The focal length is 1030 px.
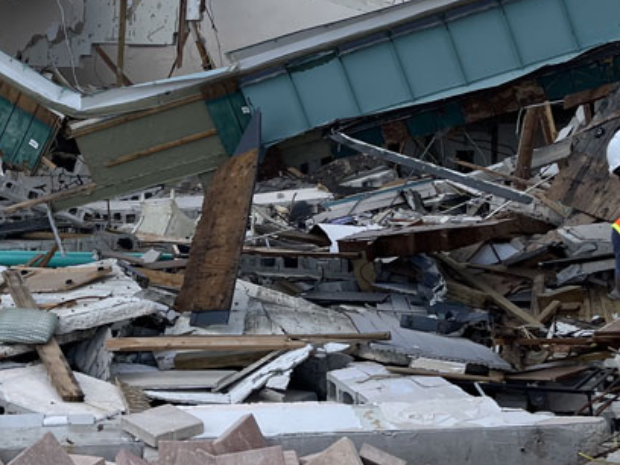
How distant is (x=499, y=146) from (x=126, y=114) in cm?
1011

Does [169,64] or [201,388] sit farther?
[169,64]

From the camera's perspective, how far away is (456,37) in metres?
10.1

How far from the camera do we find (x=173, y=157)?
33.8 ft

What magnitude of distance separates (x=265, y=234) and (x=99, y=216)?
6422 millimetres

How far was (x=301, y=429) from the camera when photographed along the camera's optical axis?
652cm

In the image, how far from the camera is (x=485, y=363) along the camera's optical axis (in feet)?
28.7

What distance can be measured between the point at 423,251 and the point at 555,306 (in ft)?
5.27

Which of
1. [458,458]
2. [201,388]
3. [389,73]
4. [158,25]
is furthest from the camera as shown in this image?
[158,25]

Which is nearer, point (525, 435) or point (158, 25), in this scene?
point (525, 435)

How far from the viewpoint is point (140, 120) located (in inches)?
400

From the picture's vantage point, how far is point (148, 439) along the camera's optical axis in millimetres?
6194

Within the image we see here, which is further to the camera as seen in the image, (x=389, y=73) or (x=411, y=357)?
(x=389, y=73)

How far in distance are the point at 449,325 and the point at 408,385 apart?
304 cm

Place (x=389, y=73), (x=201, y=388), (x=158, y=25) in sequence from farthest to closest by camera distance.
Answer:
(x=158, y=25)
(x=389, y=73)
(x=201, y=388)

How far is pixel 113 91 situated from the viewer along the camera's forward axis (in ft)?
33.6

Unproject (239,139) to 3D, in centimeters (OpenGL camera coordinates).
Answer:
(-71, 93, -1029)

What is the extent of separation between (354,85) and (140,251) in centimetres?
590

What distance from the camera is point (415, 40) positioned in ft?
33.2

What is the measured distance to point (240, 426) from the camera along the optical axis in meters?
5.96

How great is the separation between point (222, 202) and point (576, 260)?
4.28 metres

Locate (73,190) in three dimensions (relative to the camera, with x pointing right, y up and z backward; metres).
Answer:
(-2.57, 0.45, -11.06)

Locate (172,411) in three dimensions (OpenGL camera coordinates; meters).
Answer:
(-0.89, -1.16, -6.69)
